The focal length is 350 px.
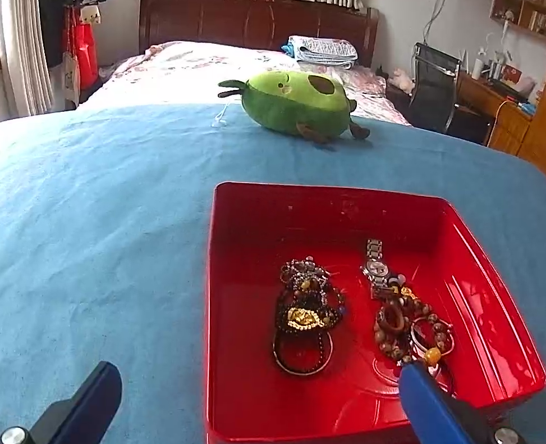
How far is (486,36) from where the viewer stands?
237.4 cm

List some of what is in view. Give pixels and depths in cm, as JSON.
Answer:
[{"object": "red tray", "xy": [371, 408], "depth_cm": 22.9}]

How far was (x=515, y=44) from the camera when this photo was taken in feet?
7.240

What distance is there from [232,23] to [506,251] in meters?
2.533

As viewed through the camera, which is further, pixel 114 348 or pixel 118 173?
pixel 118 173

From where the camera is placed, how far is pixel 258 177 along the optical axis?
1.483ft

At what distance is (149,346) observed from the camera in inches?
9.72

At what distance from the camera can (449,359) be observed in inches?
10.48

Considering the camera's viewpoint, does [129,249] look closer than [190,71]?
Yes

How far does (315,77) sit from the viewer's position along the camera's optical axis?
1.805 feet

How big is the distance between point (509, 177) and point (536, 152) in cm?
156.0

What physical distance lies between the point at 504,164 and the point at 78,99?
228.0 centimetres

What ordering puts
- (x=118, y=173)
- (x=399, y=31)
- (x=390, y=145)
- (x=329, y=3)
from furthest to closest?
1. (x=399, y=31)
2. (x=329, y=3)
3. (x=390, y=145)
4. (x=118, y=173)

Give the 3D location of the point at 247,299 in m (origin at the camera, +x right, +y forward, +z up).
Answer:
(-0.022, 0.299, -0.068)

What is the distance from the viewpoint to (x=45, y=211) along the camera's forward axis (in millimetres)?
365

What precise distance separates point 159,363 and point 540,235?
59.6cm

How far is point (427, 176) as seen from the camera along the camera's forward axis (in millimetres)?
527

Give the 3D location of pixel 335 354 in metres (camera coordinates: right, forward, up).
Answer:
(0.052, 0.264, -0.107)
